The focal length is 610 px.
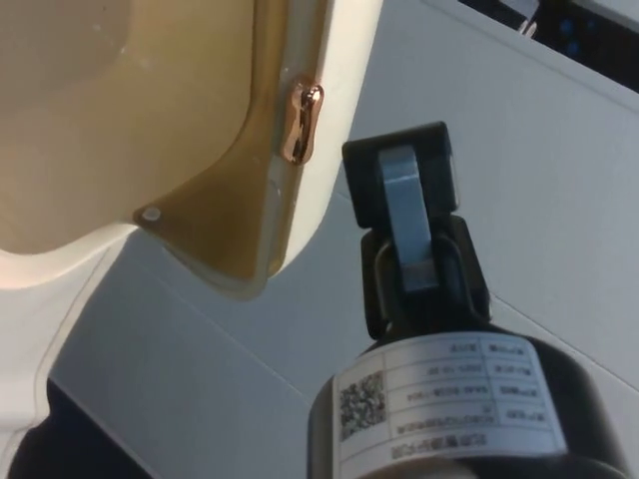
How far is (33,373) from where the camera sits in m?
0.680

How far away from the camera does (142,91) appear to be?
488 millimetres

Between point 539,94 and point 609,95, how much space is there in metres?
0.115

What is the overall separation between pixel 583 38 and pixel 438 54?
0.671 meters

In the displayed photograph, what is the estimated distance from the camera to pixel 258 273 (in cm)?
34.6

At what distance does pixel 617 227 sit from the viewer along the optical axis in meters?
1.082

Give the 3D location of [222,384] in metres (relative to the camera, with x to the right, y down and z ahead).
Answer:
(-0.230, 0.312, 1.411)

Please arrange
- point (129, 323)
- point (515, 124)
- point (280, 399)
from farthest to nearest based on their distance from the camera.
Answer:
point (129, 323), point (280, 399), point (515, 124)

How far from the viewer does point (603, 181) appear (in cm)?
108.4

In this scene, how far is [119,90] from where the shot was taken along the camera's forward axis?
48.8cm

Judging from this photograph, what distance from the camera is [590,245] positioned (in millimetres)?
1103

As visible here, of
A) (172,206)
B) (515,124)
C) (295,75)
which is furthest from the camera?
(515,124)

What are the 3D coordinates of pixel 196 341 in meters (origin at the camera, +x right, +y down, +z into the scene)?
(-0.294, 0.215, 1.426)

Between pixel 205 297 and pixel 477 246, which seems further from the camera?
pixel 205 297

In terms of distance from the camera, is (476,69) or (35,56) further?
(476,69)

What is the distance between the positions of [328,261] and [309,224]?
0.932 meters

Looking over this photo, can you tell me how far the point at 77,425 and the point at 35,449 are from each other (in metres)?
0.111

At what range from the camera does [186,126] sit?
47.3cm

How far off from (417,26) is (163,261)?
0.770 meters

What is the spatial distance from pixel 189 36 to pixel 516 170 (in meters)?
0.812

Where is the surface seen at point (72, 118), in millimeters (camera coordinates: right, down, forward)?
(-189, -100, 465)

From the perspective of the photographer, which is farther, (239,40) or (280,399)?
(280,399)

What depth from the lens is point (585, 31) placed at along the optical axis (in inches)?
63.32
